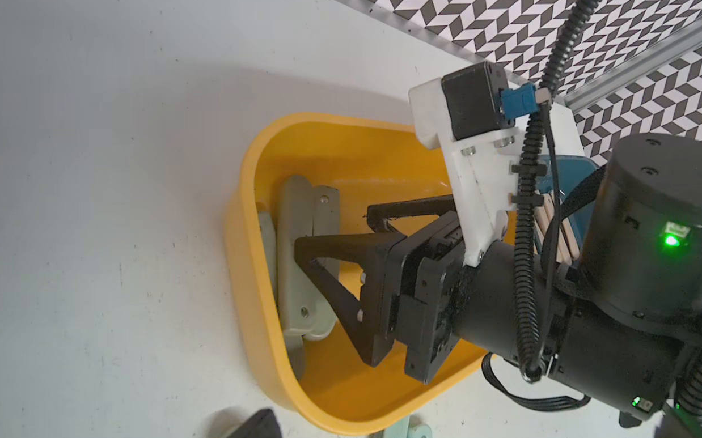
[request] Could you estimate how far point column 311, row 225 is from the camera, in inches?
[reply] Approximately 11 inches.
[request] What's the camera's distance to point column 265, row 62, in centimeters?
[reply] Approximately 31 centimeters.
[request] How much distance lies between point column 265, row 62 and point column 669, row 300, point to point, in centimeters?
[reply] Approximately 29 centimeters.
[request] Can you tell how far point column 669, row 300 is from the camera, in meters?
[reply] Approximately 0.12 meters.
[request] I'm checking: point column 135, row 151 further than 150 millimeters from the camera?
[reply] Yes.
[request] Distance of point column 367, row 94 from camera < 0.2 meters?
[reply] No.
